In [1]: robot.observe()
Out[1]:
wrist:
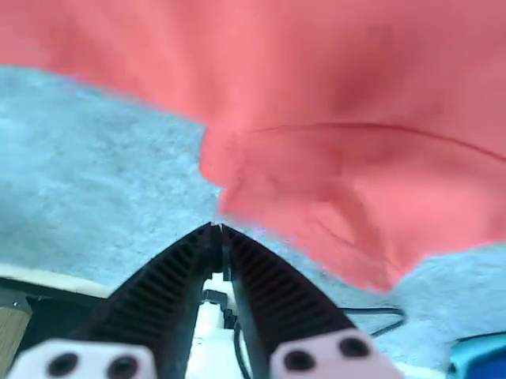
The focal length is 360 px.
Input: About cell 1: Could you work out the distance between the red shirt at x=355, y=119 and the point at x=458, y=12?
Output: 4.2 cm
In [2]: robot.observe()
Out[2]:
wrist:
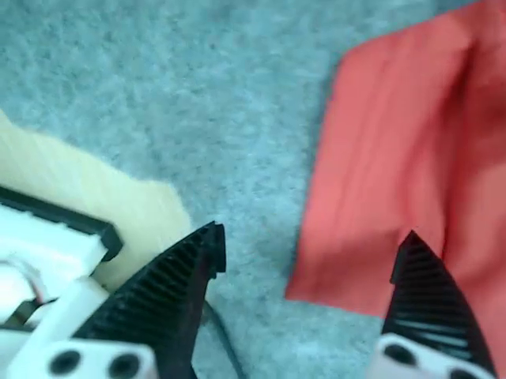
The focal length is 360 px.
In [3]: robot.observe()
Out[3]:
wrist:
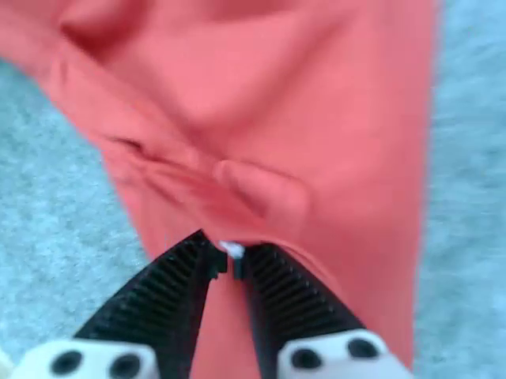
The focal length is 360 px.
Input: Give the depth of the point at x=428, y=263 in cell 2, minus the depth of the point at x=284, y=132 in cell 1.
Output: -2.4 cm
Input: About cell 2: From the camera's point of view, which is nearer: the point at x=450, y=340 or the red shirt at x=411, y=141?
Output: The point at x=450, y=340
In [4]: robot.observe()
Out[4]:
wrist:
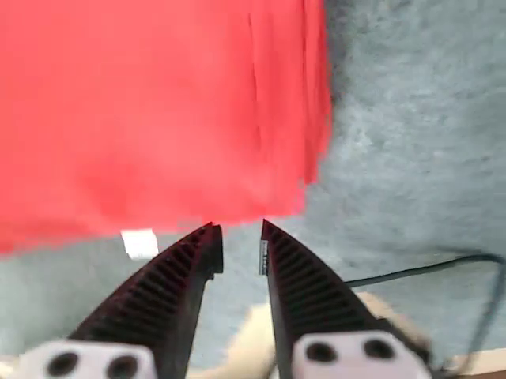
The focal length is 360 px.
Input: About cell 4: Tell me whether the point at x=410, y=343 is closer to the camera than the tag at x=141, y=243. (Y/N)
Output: N
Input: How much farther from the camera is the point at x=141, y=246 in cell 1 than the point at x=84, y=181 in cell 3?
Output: 4.3 cm
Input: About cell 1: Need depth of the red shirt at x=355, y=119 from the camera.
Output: 12.6 cm
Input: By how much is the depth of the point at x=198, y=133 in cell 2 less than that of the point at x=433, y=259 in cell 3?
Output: 3.5 cm
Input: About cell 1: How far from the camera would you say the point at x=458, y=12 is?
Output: 9.7 cm
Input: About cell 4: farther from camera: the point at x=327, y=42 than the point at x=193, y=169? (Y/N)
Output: N
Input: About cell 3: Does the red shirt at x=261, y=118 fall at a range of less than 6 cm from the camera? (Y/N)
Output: N
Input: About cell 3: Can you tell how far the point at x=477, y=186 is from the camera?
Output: 14.3 cm
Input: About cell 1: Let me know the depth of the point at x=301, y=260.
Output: 19.9 cm
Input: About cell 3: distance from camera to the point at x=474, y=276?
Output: 16.3 cm
